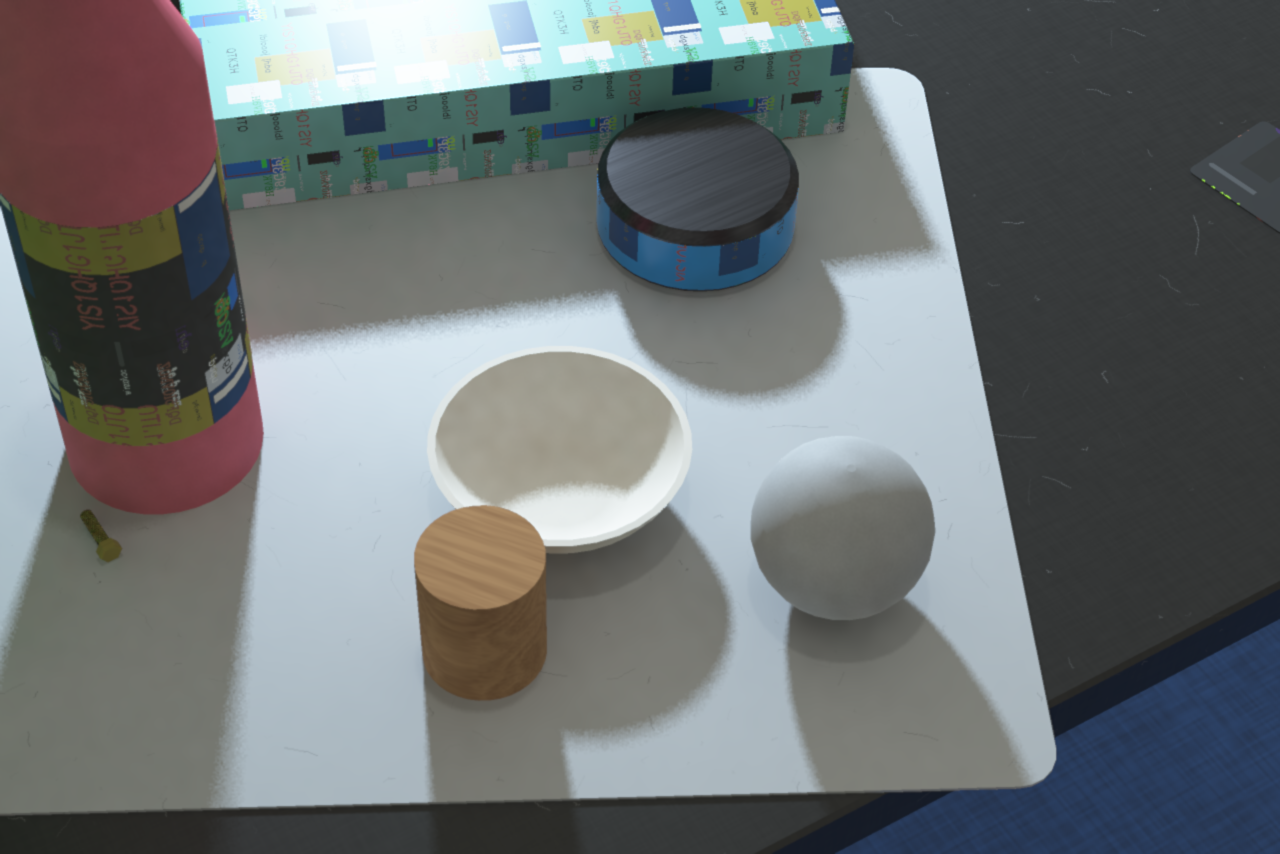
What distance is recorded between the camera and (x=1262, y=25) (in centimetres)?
104.6

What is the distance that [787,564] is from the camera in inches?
30.31

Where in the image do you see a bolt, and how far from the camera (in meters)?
(103, 542), 0.812 meters

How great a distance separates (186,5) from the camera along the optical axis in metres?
0.954

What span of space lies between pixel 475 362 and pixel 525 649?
0.162 metres

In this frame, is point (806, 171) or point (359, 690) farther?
point (806, 171)

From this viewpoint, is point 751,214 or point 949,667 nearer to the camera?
point 949,667

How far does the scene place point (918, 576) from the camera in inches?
30.73

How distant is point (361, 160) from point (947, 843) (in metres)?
1.046

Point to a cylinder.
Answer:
[482, 601]

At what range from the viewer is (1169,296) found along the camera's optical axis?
0.924 meters

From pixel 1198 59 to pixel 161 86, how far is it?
534mm

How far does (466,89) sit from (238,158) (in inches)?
3.95

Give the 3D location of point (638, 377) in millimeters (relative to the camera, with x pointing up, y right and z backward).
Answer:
(19, -1, -846)

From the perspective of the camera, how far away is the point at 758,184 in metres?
0.910

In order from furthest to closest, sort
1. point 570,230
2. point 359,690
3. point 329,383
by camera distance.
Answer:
point 570,230, point 329,383, point 359,690

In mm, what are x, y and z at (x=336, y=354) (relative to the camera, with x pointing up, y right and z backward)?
(29, -123, -889)

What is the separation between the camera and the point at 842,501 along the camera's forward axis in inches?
29.95

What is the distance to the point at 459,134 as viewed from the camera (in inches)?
36.93
